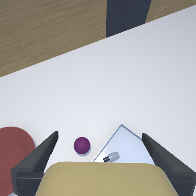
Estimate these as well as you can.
Looking at this photo, is point (x=30, y=95) or the ball at (x=81, y=145) farther from where the picture was taken? Answer: It's point (x=30, y=95).
How far from the camera would you say point (x=32, y=21) is? Roughly is fine. Answer: About 1991 mm.
From this vantage point, how far off is the plug at (x=111, y=156)? Roughly is fine. Answer: The depth is 337 mm.
At what distance from the camera does point (x=120, y=86) appear? Roughly is fine. Answer: The camera is 451 mm from point (x=120, y=86).
Which would the camera see as farther away: point (x=113, y=12) or point (x=56, y=76)? Answer: Point (x=113, y=12) is more distant.
